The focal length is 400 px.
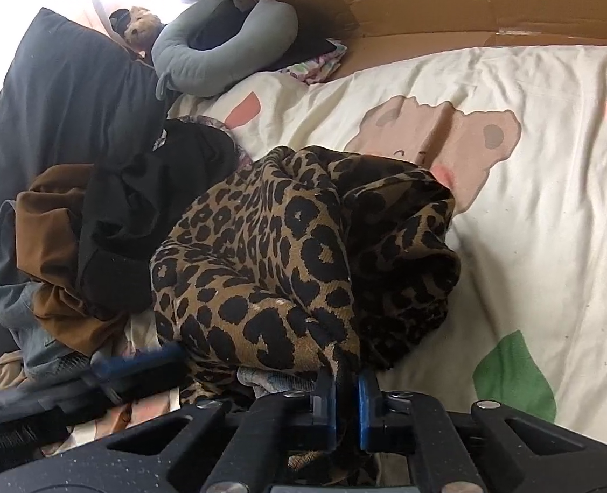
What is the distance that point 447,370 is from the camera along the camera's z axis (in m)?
0.22

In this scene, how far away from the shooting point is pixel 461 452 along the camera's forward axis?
61 millimetres

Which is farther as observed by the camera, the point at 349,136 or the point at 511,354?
the point at 349,136

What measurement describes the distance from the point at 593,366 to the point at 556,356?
24 millimetres

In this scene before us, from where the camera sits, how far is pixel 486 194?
26.9cm

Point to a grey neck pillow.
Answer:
[223,45]

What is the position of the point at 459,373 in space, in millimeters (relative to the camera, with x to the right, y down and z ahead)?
(92, 75, 217)

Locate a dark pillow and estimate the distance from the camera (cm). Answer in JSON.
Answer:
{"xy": [50, 121], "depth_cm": 62.7}

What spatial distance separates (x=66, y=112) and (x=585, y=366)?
2.754 ft

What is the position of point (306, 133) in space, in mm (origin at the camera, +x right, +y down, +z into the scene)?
(1, -120, 414)

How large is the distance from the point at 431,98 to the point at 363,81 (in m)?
0.10

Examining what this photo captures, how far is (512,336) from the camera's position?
0.21m

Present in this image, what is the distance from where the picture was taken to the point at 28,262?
0.52m

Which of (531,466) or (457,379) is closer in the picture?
(531,466)

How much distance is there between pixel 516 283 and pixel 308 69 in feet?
1.25

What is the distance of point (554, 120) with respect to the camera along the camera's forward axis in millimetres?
259

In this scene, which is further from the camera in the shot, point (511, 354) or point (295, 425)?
point (511, 354)

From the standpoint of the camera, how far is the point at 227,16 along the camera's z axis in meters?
0.64

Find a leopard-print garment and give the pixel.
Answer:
(298, 251)

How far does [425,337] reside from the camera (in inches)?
9.46
